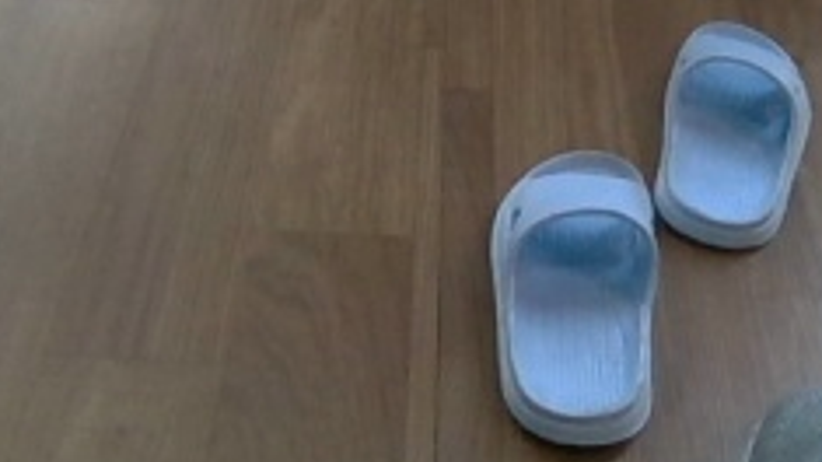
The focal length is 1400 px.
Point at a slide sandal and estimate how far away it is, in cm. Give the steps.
Pixel: (575, 229)
Opposite edges: (498, 299), (652, 299)
Size in the image = 652 - 498 = 154 px
Actual size ≈ 8.5 cm
Distance = focal length * actual size / size in the image = 1400 * 8.5 / 154 = 77.3 cm
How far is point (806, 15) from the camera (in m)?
1.095
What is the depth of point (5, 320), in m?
0.824
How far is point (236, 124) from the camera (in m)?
0.987
